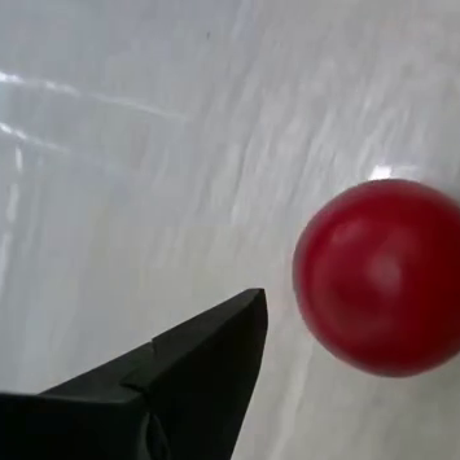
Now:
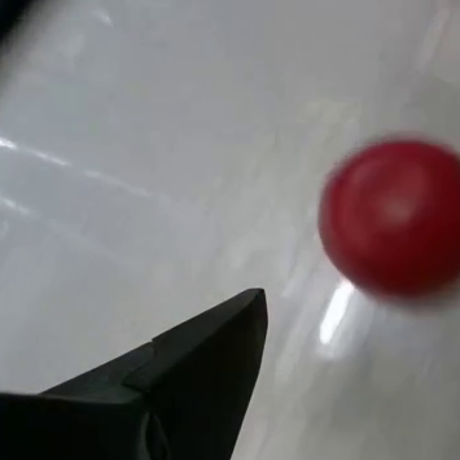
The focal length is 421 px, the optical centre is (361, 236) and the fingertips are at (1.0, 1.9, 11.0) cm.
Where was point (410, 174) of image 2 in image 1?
[391, 234]
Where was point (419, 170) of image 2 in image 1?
[402, 229]
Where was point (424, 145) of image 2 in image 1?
[407, 197]
